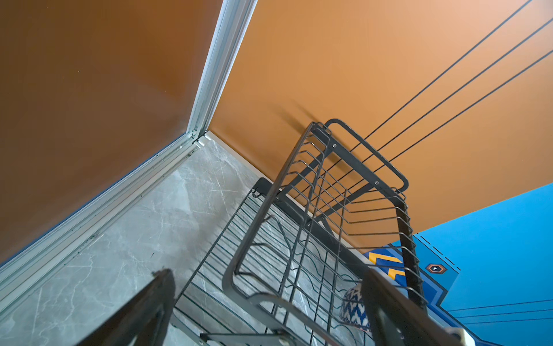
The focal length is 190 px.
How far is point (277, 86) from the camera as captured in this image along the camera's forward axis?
1.382 feet

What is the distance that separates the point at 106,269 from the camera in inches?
11.20

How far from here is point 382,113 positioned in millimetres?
377

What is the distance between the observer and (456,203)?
42.2 cm

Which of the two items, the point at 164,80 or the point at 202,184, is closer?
the point at 164,80

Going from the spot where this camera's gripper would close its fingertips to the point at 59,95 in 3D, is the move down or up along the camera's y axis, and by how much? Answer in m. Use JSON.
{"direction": "up", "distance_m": 0.121}

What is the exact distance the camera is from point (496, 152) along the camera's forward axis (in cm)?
34.6

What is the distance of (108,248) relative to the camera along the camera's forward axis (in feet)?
0.979

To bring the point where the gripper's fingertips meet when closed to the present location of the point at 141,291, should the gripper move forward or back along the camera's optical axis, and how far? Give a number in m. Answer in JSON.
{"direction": "back", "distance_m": 0.019}

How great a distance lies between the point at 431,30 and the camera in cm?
29.1

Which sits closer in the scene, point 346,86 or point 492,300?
point 346,86

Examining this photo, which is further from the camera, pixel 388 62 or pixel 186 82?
pixel 186 82

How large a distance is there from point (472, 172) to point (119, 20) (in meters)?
0.598

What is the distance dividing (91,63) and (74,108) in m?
0.054

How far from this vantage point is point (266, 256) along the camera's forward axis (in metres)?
0.422

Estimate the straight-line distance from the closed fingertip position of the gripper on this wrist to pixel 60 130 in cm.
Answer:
28.3

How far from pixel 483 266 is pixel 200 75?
0.805 meters

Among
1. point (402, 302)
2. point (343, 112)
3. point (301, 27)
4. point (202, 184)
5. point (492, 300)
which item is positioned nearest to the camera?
point (402, 302)

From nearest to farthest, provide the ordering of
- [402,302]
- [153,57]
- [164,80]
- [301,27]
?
[402,302] < [153,57] < [164,80] < [301,27]

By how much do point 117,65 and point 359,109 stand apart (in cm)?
39.4

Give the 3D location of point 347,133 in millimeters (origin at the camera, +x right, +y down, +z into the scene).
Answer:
(171, -73, 423)

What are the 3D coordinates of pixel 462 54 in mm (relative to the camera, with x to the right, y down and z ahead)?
(293, -163, 294)

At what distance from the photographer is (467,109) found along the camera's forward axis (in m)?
0.328

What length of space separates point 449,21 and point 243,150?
0.460 metres

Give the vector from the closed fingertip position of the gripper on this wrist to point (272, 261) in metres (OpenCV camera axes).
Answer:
(0.007, 0.137, 0.329)

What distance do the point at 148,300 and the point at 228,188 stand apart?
0.397 m

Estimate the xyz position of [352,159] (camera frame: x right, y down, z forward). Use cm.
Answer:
(14.0, -1.6, 32.8)
